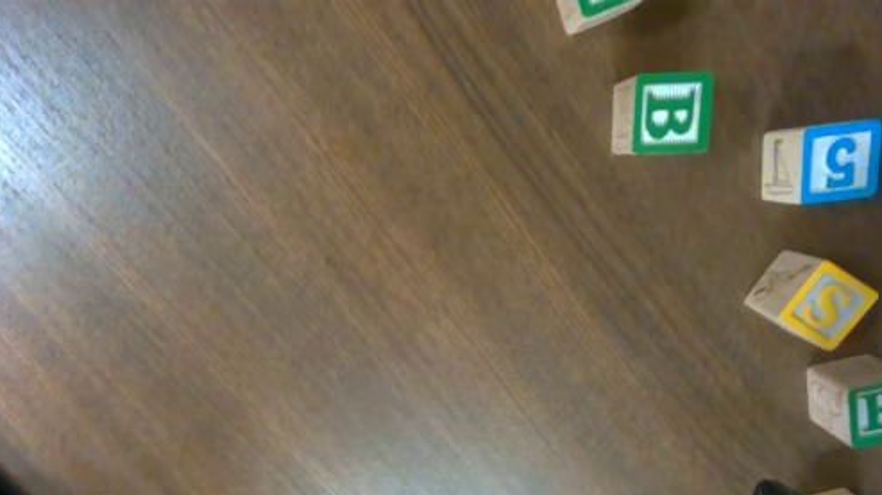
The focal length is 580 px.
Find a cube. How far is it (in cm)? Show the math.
Pixel: (807, 295)
Endpoints: (790, 331), (833, 264)
Span in the image = √((833 - 790)² + (331 - 264)²) = 80 px
Real span ≈ 3.2 cm
Distance from the camera = focal length × real span / span in the image = 580 × 3.2 / 80 = 23.2 cm
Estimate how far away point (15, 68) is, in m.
0.26
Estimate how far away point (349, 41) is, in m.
0.26
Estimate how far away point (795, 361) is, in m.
0.28
